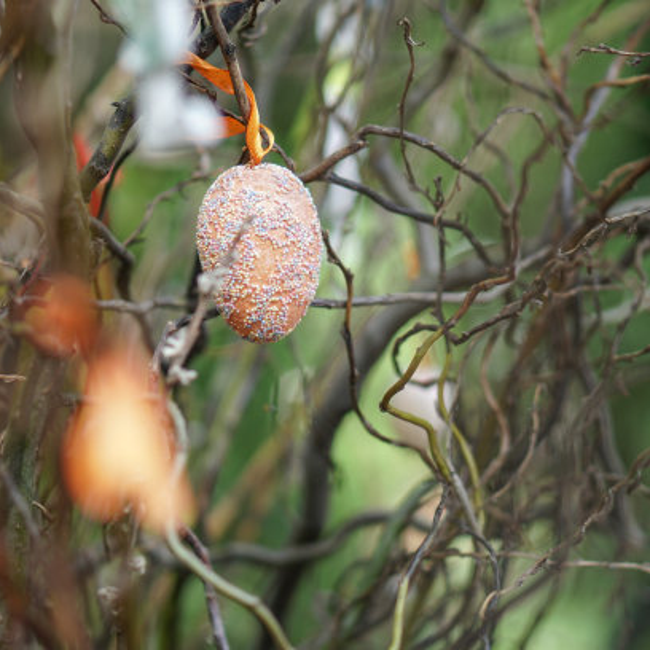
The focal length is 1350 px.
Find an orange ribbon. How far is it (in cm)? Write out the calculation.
Location: (233, 123)
Edges: (191, 53), (266, 153)
Size in the image = √((266 - 191)² + (153 - 53)²) = 125 px
Physical size ≈ 4.3 cm
Depth = focal length × physical size / size in the image = 1350 × 4.3 / 125 = 46.4 cm
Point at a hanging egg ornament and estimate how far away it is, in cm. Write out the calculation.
Location: (260, 249)
Edges: (252, 166), (270, 341)
Size in the image = √((270 - 252)² + (341 - 166)²) = 176 px
Physical size ≈ 6.0 cm
Depth = focal length × physical size / size in the image = 1350 × 6.0 / 176 = 46.0 cm
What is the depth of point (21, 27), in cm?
38.3
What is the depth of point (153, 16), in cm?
44.2
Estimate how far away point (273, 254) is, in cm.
45.5
